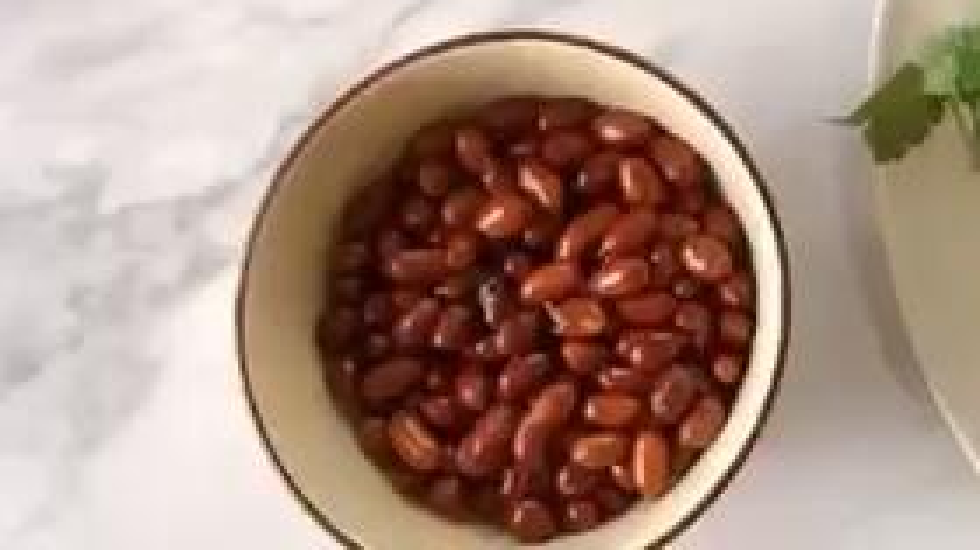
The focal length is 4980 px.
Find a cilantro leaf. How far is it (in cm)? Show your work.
Location: (897, 113)
Edges: (869, 152), (922, 71)
Apparent size = √((922 − 869)² + (152 − 71)²) = 97 px
Actual size ≈ 2.1 cm
Depth = focal length × actual size ÷ apparent size = 4980 × 2.1 ÷ 97 = 107.8 cm
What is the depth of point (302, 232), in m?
1.094
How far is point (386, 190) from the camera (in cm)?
110.8
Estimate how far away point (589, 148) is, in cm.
110.3
